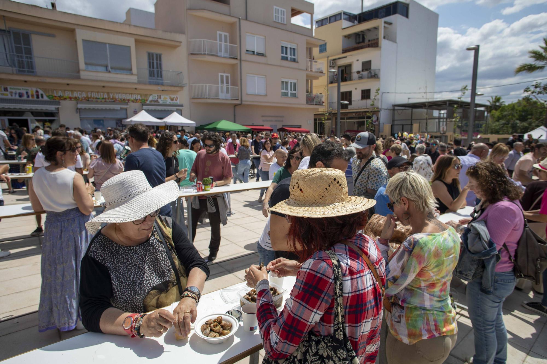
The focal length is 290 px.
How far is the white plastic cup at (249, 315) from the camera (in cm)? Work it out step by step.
Endpoints: (248, 303), (250, 331)
Actual size ≈ 16.1 cm
Size in the image = √((250 − 248)² + (331 − 303)²) = 28 px
Distance = focal length × actual size ÷ size in the image = 290 × 16.1 ÷ 28 = 166.8 cm
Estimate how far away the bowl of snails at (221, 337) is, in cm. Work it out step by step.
Endpoints: (194, 327), (238, 327)
Actual size ≈ 24.8 cm
Size in the image = 238 − 194 = 44 px
Distance = focal length × actual size ÷ size in the image = 290 × 24.8 ÷ 44 = 163.5 cm
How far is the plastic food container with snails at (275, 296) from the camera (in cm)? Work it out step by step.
Endpoints: (237, 293), (283, 295)
Actual size ≈ 29.3 cm
Size in the image = √((283 − 237)² + (295 − 293)²) = 46 px
Distance = focal length × actual size ÷ size in the image = 290 × 29.3 ÷ 46 = 184.7 cm
